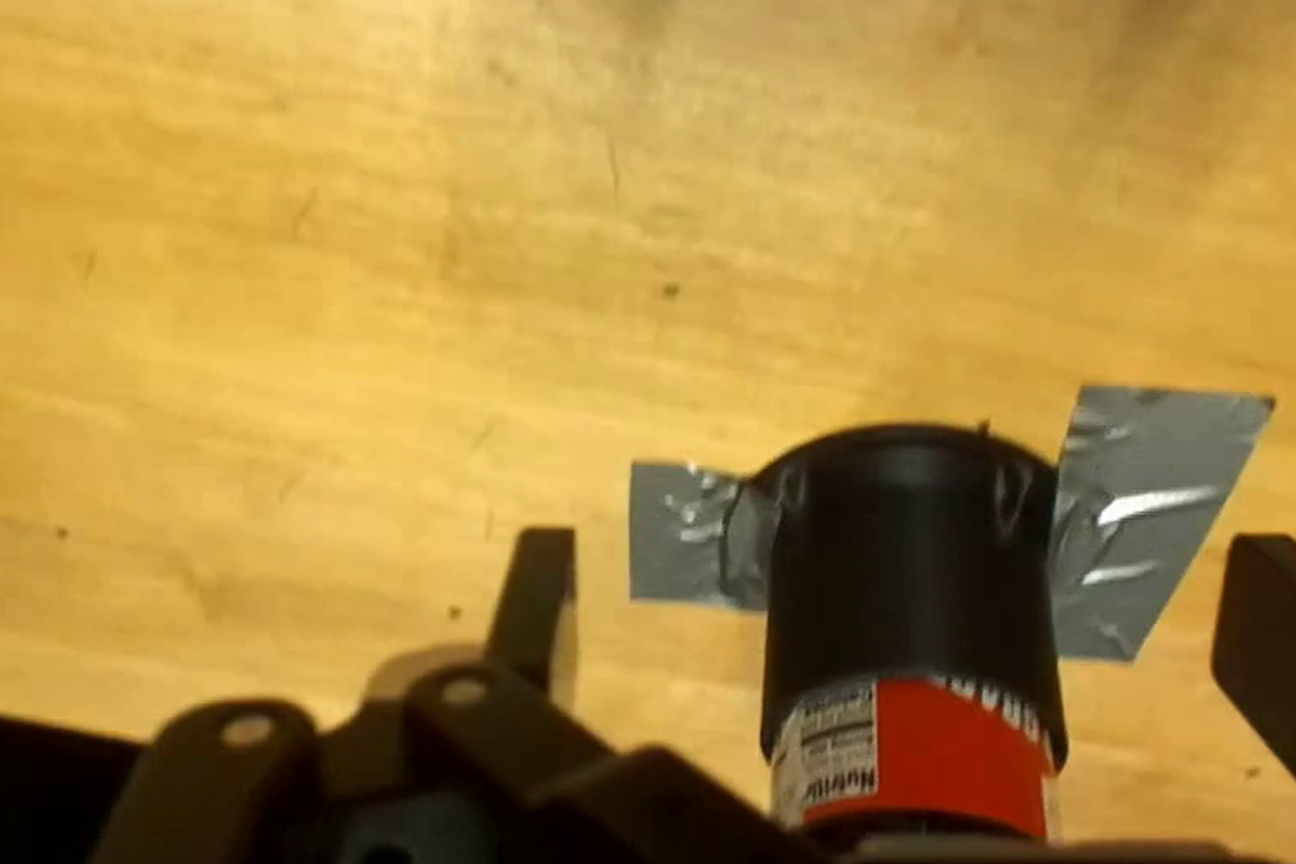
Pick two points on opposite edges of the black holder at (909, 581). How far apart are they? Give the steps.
Physical size ≈ 7.4 cm
Opposite edges: (769, 603), (1047, 591)
Apparent size = √((1047 - 769)² + (603 - 591)²) = 278 px
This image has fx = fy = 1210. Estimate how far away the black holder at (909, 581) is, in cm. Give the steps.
Distance from the camera = focal length · physical size / apparent size = 1210 · 7.4 / 278 = 32.2 cm
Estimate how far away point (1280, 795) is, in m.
0.45
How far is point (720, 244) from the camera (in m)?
0.29
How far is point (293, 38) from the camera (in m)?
0.26
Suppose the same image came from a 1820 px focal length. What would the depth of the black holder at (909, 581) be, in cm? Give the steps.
Distance from the camera = focal length · physical size / apparent size = 1820 · 7.4 / 278 = 48.4 cm
